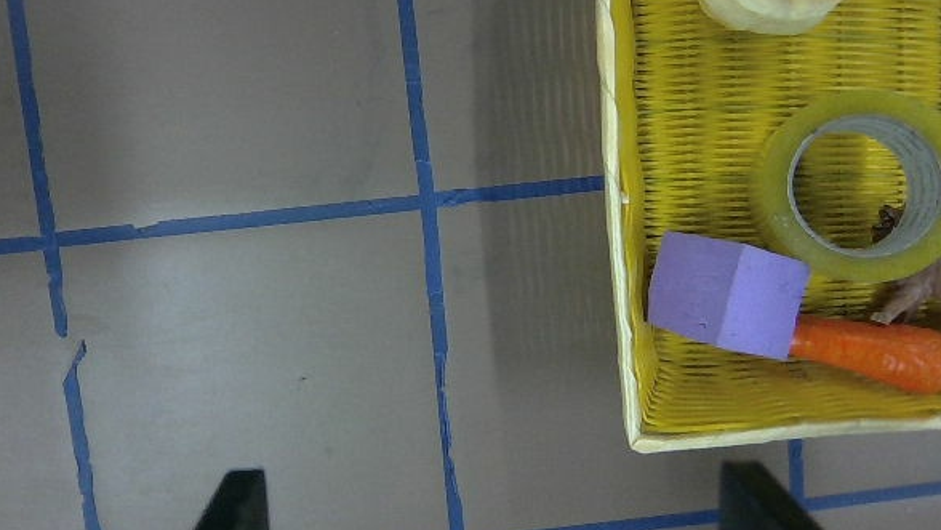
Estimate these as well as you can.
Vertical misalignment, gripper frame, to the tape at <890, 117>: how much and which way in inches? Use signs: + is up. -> +3.4
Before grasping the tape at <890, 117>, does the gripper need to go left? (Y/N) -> N
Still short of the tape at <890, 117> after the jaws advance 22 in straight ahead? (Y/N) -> N
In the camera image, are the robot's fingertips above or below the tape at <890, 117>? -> below
